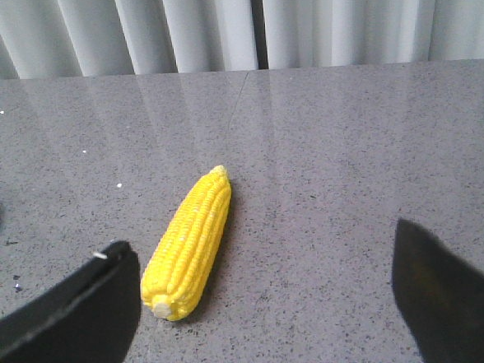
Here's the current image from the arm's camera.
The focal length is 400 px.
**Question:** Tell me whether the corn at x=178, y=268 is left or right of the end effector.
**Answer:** Left.

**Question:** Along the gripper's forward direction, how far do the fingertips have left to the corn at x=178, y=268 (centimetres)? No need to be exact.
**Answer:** 16 cm.

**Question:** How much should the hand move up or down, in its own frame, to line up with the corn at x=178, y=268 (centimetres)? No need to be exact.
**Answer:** Down 12 cm.

